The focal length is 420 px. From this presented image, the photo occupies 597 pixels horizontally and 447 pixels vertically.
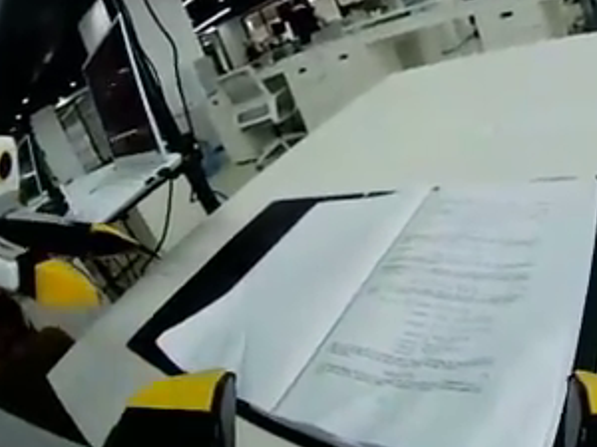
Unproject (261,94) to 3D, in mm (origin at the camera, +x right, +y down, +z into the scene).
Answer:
(-323, -1029, 3289)

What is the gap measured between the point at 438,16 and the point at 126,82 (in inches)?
93.79

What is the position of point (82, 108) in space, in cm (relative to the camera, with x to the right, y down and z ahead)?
(-296.9, -144.9, 497.7)

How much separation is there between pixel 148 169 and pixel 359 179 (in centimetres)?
33.4

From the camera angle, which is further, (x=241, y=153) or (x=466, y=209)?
(x=241, y=153)

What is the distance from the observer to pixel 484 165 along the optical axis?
457 millimetres

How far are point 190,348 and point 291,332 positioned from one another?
0.409ft

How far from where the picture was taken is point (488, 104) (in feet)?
2.073

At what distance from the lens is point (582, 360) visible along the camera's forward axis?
195mm

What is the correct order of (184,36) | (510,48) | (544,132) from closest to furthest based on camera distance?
1. (544,132)
2. (510,48)
3. (184,36)

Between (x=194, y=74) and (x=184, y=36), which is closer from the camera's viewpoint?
(x=194, y=74)

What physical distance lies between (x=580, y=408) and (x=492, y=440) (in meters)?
0.144

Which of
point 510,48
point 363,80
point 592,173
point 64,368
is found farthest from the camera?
point 363,80

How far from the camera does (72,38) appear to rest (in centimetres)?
470.1

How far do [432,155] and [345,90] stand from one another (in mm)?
2330

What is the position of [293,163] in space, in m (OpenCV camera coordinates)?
(-0.011, -0.114, 0.808)

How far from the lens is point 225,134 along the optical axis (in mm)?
3756

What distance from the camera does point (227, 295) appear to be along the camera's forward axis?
1.538 ft

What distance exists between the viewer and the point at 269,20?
529.3 centimetres

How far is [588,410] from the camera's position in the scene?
61 millimetres

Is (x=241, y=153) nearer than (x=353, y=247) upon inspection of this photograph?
No

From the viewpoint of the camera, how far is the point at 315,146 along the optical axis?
848mm

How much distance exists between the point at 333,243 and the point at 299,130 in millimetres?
3105
